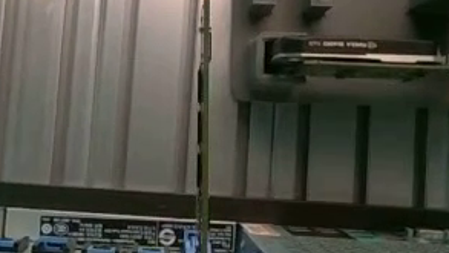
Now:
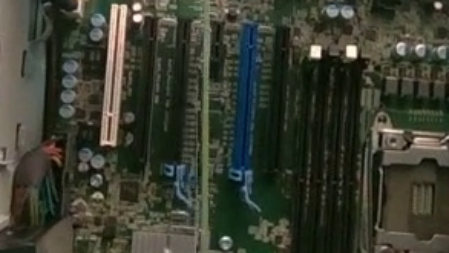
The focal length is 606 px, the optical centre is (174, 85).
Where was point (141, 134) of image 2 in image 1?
out of view
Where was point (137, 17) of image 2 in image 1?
out of view
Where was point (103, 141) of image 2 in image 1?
out of view
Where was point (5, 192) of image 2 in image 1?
out of view
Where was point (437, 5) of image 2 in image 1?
out of view
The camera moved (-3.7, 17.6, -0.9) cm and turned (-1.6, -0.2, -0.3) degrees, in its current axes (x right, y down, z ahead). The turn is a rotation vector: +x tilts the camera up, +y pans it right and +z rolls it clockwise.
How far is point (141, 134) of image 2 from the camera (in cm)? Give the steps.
Same point in image 1: out of view, so can't triangulate
Depth by eye ~ 36.7 cm
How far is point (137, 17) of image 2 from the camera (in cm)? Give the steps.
Same point in image 1: out of view, so can't triangulate
Depth by eye ~ 36.8 cm
